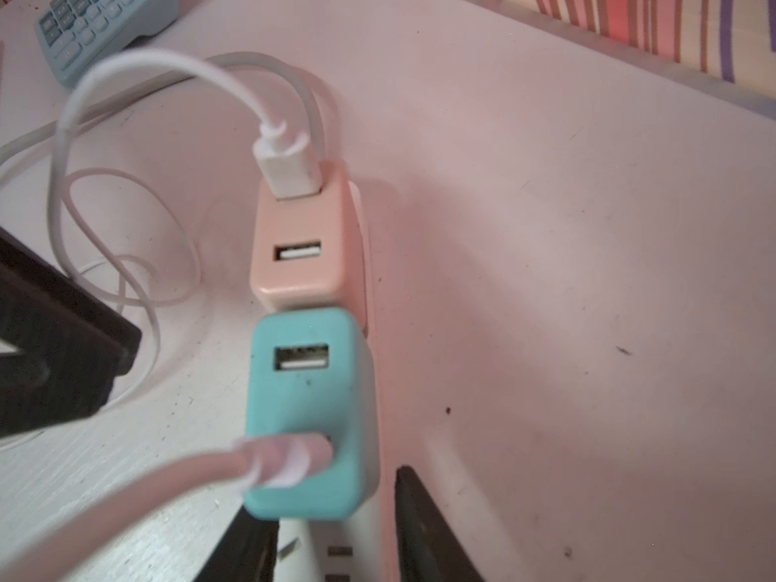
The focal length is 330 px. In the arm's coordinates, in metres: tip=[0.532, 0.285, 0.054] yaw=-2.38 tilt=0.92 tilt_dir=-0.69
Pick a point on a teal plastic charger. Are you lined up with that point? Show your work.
Teal plastic charger: at (308, 410)
Going straight down, the gripper lands at: (342, 485)
Offset right in the image ≈ -0.003 m
Offset up in the image ≈ 0.015 m
Image right, in the arm's axes = (cos(yaw), sin(yaw)) = (cos(-2.38), sin(-2.38)) = (-0.724, -0.690)
Image up, in the arm's axes = (-sin(yaw), cos(yaw)) = (0.690, -0.724)
Move = offset right * image right + offset up * image up = -0.003 * (-0.724, -0.690) + 0.015 * (0.690, -0.724) = (0.013, -0.009) m
New position = tip + move = (0.532, 0.285) + (0.013, -0.009) = (0.545, 0.276) m
Length of the move = sqrt(0.013^2 + (-0.009)^2) = 0.016 m
Lined up (within 0.02 m)? 0.016 < 0.02, so yes
